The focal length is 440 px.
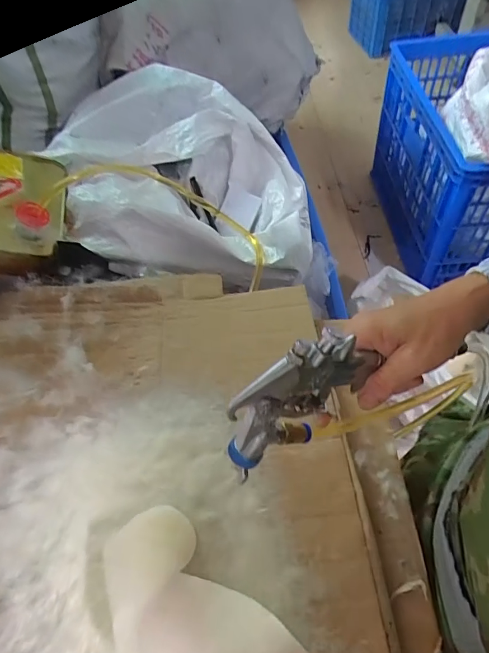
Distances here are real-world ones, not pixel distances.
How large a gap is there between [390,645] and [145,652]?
0.658 feet

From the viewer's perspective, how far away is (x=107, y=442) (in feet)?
1.543

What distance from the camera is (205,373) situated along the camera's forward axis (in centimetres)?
51.6

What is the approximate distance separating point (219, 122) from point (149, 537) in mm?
653

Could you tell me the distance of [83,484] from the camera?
0.445 meters

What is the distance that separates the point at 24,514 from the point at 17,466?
51mm

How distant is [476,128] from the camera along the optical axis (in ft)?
3.451

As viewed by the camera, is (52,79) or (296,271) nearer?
(296,271)

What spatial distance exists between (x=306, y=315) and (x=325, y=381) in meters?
0.269

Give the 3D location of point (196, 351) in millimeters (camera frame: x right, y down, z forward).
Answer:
(-59, 31, 536)

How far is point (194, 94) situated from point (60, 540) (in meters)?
0.716

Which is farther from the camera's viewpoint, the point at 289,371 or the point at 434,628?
the point at 434,628

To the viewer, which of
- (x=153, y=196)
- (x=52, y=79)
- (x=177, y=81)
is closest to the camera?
(x=153, y=196)

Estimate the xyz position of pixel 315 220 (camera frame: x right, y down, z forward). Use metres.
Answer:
(0.144, -0.213, 0.883)

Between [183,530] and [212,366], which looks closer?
[183,530]

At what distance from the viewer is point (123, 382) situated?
0.515m

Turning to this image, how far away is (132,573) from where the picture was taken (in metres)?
0.359

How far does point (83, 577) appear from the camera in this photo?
15.62 inches

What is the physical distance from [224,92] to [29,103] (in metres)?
0.454

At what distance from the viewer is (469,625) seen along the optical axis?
32.5 cm

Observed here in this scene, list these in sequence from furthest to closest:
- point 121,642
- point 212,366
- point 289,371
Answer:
point 212,366 → point 121,642 → point 289,371

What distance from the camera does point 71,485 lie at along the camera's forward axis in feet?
1.461

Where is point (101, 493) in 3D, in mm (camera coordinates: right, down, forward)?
(-144, 168, 439)
